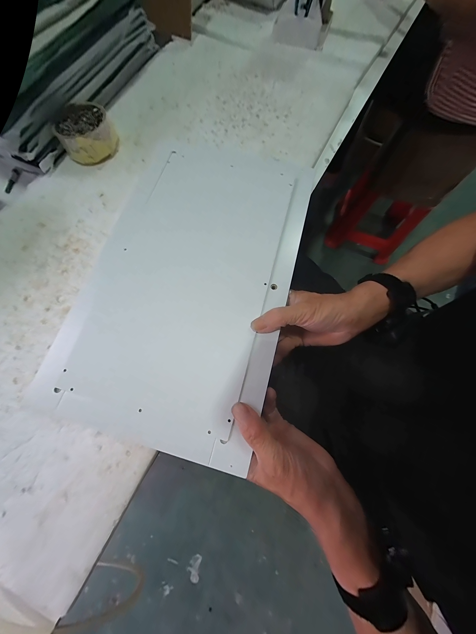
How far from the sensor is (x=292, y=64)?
448 millimetres

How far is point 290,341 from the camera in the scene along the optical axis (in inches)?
11.42

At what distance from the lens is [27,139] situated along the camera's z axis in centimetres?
31.7

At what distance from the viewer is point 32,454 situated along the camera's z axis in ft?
0.750

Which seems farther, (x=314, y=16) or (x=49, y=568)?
(x=314, y=16)

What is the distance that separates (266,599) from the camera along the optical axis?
0.840 metres

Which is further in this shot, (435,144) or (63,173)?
(435,144)

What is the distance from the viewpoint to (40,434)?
0.770 feet

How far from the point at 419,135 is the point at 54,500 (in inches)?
51.25

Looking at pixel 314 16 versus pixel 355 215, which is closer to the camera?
pixel 314 16

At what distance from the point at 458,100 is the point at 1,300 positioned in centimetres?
121.0

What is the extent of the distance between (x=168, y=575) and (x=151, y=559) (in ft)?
0.292

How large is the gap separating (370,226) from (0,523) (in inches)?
72.30

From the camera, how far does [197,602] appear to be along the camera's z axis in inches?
32.57

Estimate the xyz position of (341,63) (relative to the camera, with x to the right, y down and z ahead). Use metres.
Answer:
(0.215, -0.524, 0.436)

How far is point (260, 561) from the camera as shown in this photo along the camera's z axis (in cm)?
88.1

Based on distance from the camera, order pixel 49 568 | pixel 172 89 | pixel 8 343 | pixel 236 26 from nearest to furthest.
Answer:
pixel 49 568
pixel 8 343
pixel 172 89
pixel 236 26

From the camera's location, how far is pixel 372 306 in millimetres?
255

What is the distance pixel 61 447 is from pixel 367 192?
172.3cm

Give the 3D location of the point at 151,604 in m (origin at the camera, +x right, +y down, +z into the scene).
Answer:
(-0.336, 1.116, 0.817)

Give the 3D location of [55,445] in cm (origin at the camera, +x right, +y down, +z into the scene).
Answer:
(-20.0, 14.1, 23.2)

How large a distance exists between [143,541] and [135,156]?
1331 mm

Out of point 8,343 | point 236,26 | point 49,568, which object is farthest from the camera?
point 236,26
